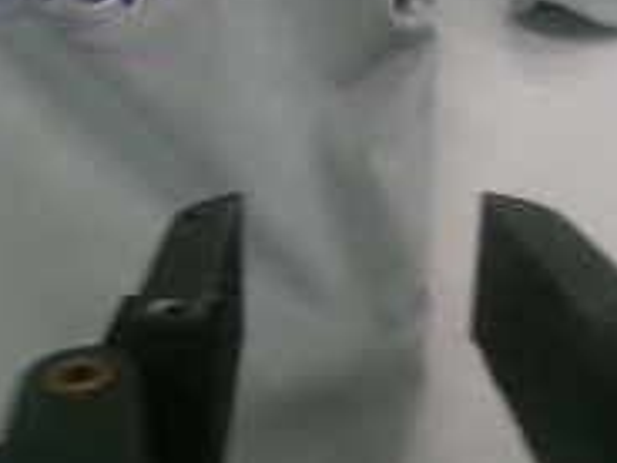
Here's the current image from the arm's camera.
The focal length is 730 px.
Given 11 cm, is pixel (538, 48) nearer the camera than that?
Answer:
No.
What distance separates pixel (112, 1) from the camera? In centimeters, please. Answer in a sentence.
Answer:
The camera sees pixel (112, 1) at a depth of 17.8 cm.
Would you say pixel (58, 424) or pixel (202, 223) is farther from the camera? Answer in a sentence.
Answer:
Seen from the camera, of pixel (58, 424) and pixel (202, 223) the further one is pixel (202, 223).
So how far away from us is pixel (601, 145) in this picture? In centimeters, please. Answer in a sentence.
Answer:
Pixel (601, 145) sits 16.9 cm from the camera.
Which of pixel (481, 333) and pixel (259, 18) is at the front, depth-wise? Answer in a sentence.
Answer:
Between pixel (481, 333) and pixel (259, 18), the lens is nearest to pixel (481, 333).
